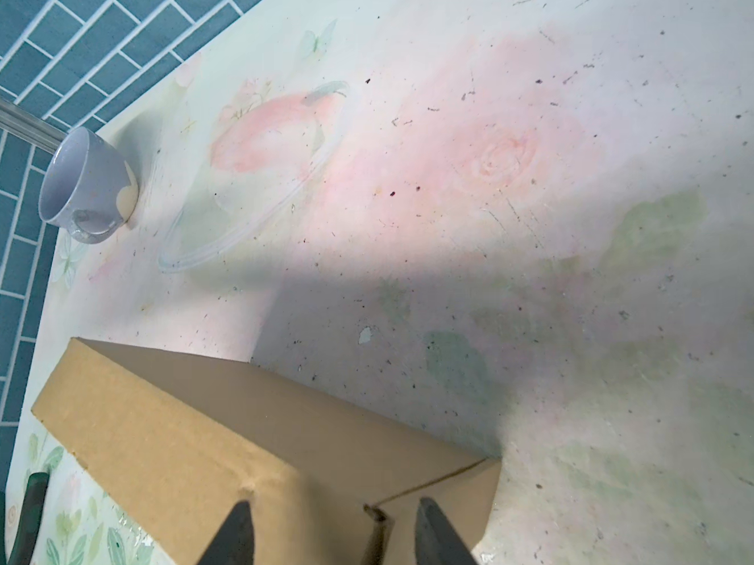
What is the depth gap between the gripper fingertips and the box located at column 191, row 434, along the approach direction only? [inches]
about 1.7 inches
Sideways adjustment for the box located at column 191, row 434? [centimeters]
4.8 centimeters left
